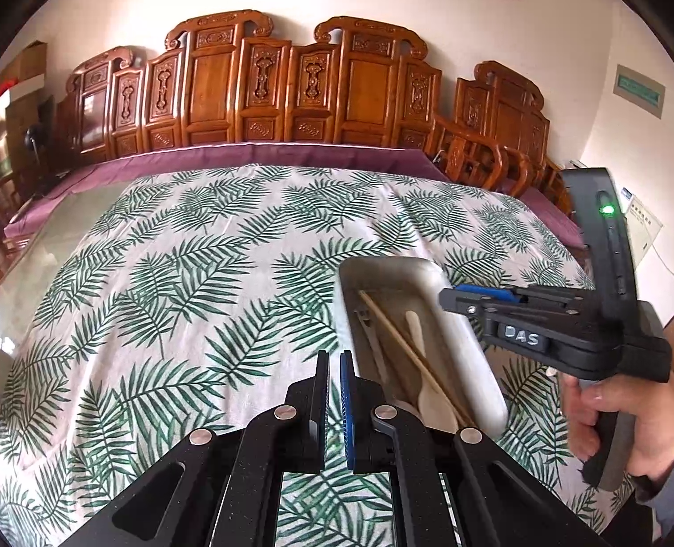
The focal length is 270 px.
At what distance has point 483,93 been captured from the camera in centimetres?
103.6

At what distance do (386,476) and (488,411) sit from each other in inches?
4.14

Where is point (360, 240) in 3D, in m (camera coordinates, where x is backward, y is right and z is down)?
(-0.402, 0.034, -0.049)

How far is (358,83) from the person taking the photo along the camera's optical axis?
3.272 feet

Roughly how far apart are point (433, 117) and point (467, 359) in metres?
1.23

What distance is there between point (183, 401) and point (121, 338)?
11.5 centimetres

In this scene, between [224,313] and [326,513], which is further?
[224,313]

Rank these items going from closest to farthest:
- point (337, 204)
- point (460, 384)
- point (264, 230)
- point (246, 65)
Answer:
point (460, 384), point (264, 230), point (337, 204), point (246, 65)

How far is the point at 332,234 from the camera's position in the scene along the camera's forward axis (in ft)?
1.33

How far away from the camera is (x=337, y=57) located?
3.025 ft

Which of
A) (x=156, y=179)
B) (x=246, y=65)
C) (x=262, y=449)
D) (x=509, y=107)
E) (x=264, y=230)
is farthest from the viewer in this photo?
(x=509, y=107)

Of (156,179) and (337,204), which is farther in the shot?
(156,179)

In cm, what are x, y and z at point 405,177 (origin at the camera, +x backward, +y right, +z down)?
(-61.8, 16.4, -23.3)

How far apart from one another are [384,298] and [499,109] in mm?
1441

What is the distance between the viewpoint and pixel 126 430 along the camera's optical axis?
0.16m

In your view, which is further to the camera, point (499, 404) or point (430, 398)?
point (430, 398)

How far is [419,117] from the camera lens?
3.602 ft

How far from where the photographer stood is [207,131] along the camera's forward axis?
39.86 inches

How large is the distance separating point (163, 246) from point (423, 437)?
40.7 cm

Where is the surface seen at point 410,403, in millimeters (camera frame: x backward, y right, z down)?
(-224, 68, 119)

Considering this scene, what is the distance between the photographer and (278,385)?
0.746 feet

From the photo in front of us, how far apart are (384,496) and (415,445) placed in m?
0.17

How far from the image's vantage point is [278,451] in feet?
0.21
